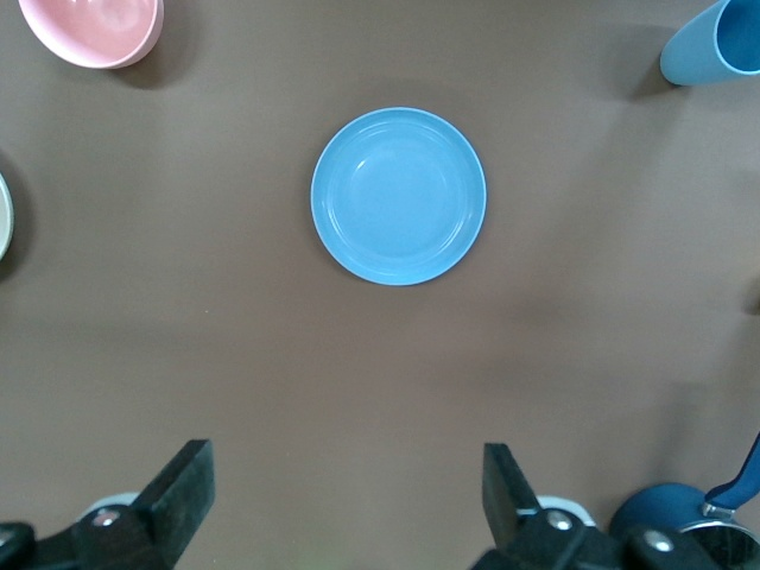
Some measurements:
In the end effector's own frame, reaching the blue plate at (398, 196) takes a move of 1.3 inches right, 4.8 inches up and 15.5 inches forward.
